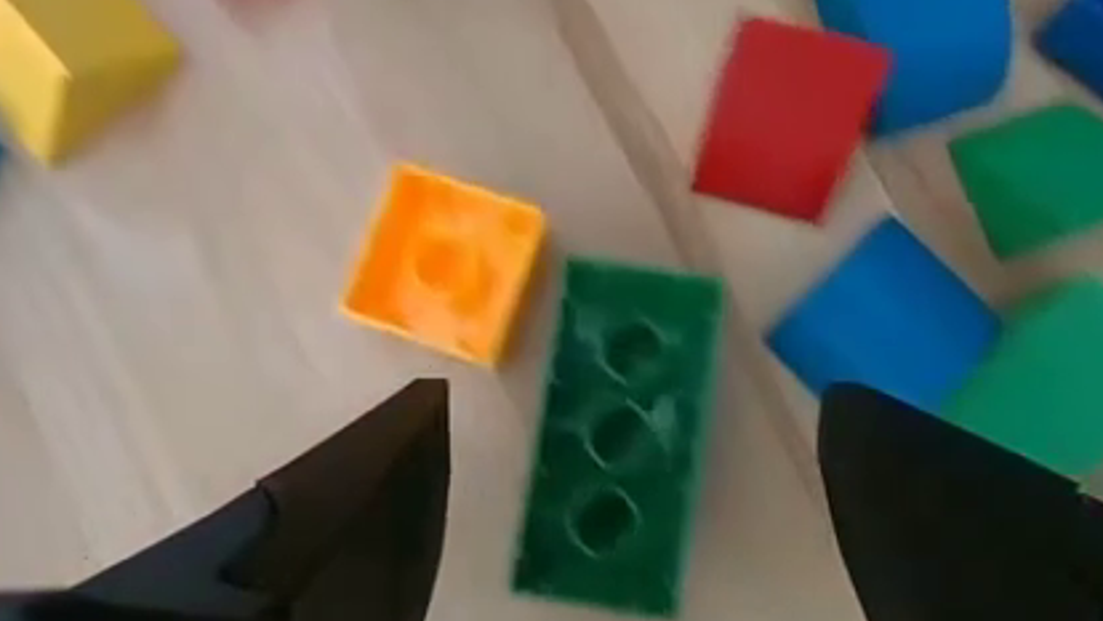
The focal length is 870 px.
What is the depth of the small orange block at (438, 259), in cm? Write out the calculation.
Real size ≈ 3.5 cm
Edges: (368, 232), (530, 295)
Apparent size = √((530 − 368)² + (295 − 232)²) = 174 px
Depth = focal length × real size / apparent size = 870 × 3.5 / 174 = 17.5 cm
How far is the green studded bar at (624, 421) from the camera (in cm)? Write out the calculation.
Real size ≈ 6.2 cm
Edges: (594, 602), (650, 269)
Apparent size = √((650 − 594)² + (602 − 269)²) = 338 px
Depth = focal length × real size / apparent size = 870 × 6.2 / 338 = 16.0 cm
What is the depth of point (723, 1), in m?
0.197
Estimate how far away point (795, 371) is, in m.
0.181
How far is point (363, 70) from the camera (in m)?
0.195
